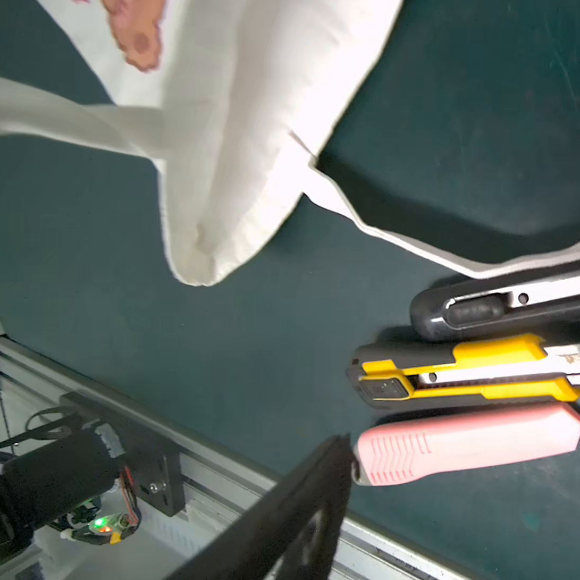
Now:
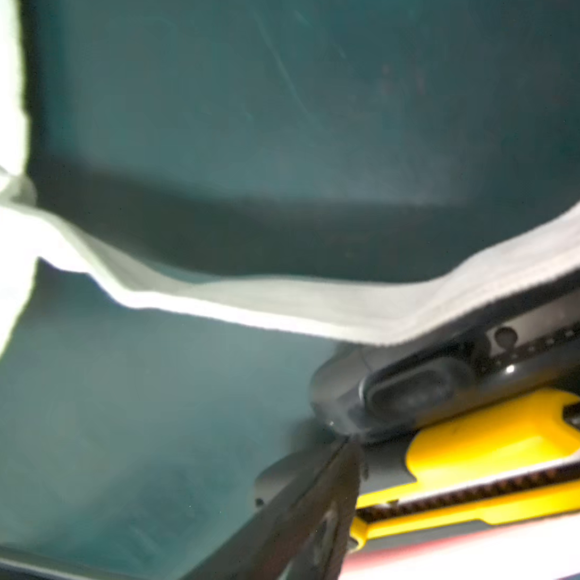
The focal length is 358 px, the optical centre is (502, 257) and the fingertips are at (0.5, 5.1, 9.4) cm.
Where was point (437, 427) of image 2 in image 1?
[473, 339]
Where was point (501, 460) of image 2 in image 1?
[503, 356]
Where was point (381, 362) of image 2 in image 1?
[462, 292]
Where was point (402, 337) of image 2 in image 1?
[482, 277]
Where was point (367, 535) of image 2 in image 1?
[414, 393]
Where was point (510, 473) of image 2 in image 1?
[502, 373]
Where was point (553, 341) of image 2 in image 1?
[544, 305]
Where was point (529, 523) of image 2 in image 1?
[506, 400]
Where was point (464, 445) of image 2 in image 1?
[486, 349]
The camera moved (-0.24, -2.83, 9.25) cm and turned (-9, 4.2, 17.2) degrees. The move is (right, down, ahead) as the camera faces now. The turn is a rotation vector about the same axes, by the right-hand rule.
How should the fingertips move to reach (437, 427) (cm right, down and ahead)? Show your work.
Same point in image 1: (473, 339)
Lens distortion: small
With the camera's turn undone = (473, 339) rotated by (9, -4.2, -17.2) degrees = (465, 291)
Disparity in y = 291 - 427 = -136 px
Pixels from centre = 291 - 257 = 34 px
Depth = (focal length · move down - pixels from centre · move ahead) / disparity = (358 · (-2.83) - 34 · 9.25) / (-136) = (-1013.14 - 314.5) / (-136) = -1327.64 / (-136) = 9.8 cm
Right of the camera ≈ -1.8 cm
Down from the camera ≈ 4.3 cm
Offset = (right, down, depth) - fingertips = (-1.8, 4.3, 9.8) - (0.5, 5.1, 9.4) = (-2.3, -0.8, 0.4) cm
If I closed now, would that point be between the fingertips? maybe
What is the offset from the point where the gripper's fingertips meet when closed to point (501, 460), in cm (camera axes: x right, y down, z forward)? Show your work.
Same point in image 1: (503, 356)
Lens distortion: small
With the camera's turn undone = (503, 356) rotated by (9, -4.2, -17.2) degrees = (498, 298)
Disparity in y = 298 - 460 = -162 px
Pixels from centre = 298 - 257 = 41 px
Depth = (focal length · move down - pixels from centre · move ahead) / disparity = (358 · (-2.83) - 41 · 9.25) / (-162) = (-1013.14 - 379.25) / (-162) = -1392.39 / (-162) = 8.6 cm
Right of the camera ≈ 0.0 cm
Down from the camera ≈ 4.6 cm
Offset = (right, down, depth) - fingertips = (0.0, 4.6, 8.6) - (0.5, 5.1, 9.4) = (-0.5, -0.5, -0.8) cm
If I closed now, would that point be between the fingertips? yes
